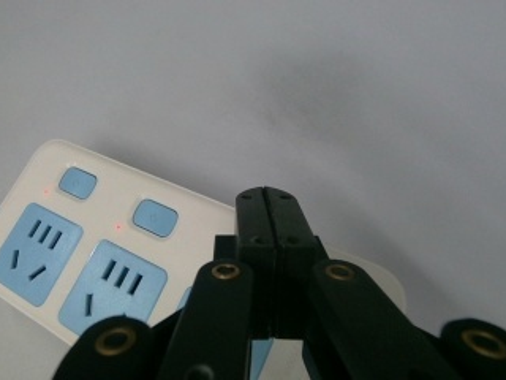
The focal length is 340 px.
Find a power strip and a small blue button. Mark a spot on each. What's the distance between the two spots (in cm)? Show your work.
Power strip: pixel (94, 249), depth ≈ 13.2 cm
Small blue button: pixel (78, 182), depth ≈ 14.6 cm
Difference across the image ≈ 2.9 cm
Depth difference = 14.6 - 13.2 = 1.4 cm
Distance = √(difference across the image² + depth difference²) = √(2.9² + 1.4²) = 3.2 cm
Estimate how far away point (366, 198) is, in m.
0.141
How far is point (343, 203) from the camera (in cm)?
14.3
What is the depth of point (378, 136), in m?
0.148
